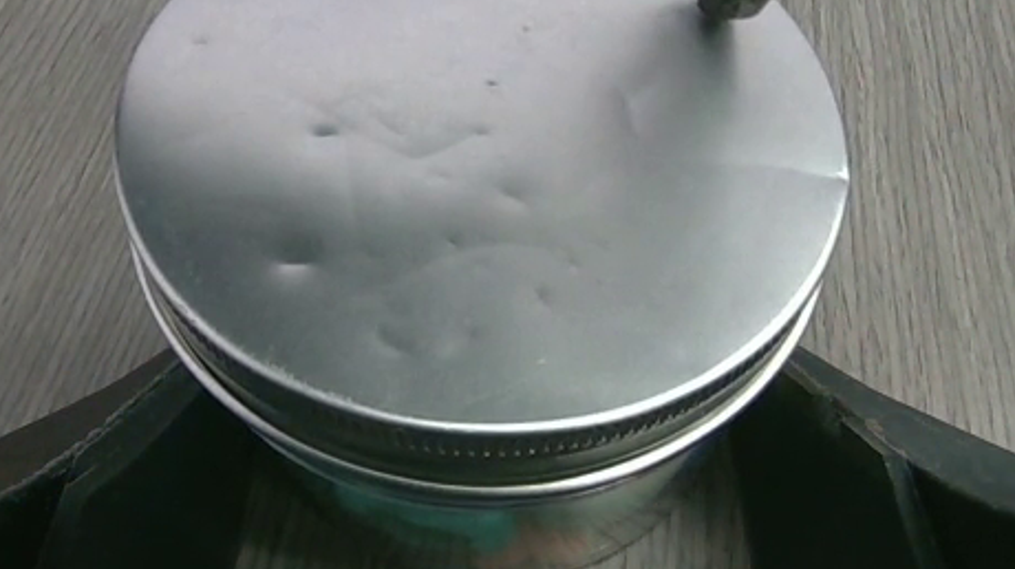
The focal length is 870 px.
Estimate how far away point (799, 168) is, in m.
0.091
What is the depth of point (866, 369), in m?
0.153
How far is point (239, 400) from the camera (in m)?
0.088
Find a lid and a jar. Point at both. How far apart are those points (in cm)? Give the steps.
Lid: pixel (473, 164), depth ~ 9.1 cm
Jar: pixel (473, 462), depth ~ 8.0 cm
Offset in the image plane ~ 2.8 cm
Depth offset = 9.1 - 8.0 = 1.1 cm
Total distance = sqrt(offset in the image plane**2 + depth offset**2) = sqrt(2.8**2 + 1.1**2) = 3.0 cm
